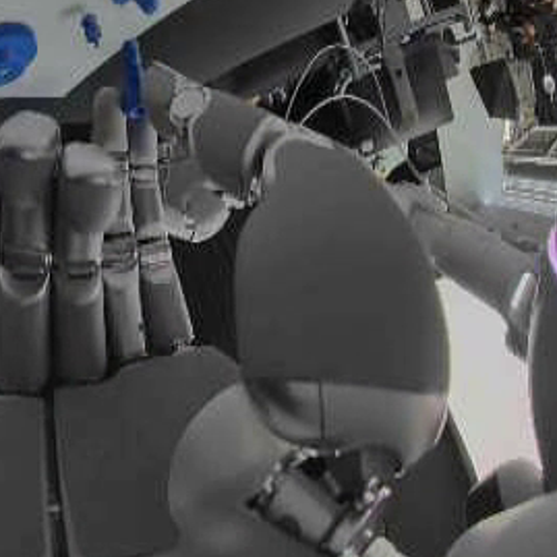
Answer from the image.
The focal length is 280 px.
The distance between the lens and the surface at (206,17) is twenty-seven centimetres.
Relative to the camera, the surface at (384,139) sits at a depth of one hundred twenty-six centimetres.
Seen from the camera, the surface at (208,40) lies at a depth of thirty-five centimetres.
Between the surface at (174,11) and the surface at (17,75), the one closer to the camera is the surface at (17,75).
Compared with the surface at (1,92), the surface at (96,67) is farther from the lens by nine centimetres.
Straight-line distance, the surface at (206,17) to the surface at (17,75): twenty-four centimetres.
